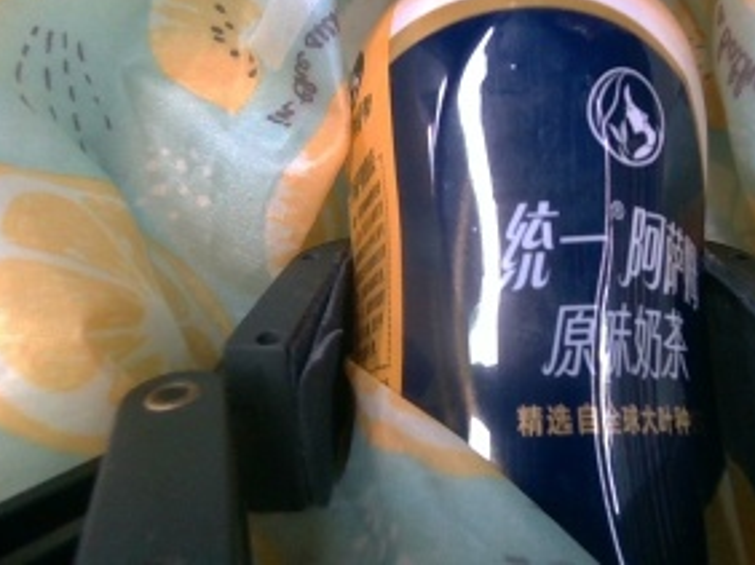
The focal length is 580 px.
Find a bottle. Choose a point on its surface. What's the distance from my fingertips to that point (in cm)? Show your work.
Where the fingertips would meet: at (513, 282), depth ≈ 11.4 cm
Bottle: at (528, 153), depth ≈ 7.4 cm
Forward = object depth − fingertip depth = 7.4 − 11.4 = -4.0 cm
Right of the fingertips ≈ -0.1 cm
Down from the fingertips ≈ -1.9 cm
Straight-line distance = √(forward² + right² + down²) = √((-4.0)² + (-0.1)² + (-1.9)²) = 4.4 cm
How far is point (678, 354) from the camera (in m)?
0.08
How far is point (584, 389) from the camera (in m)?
0.07
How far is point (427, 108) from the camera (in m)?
0.08
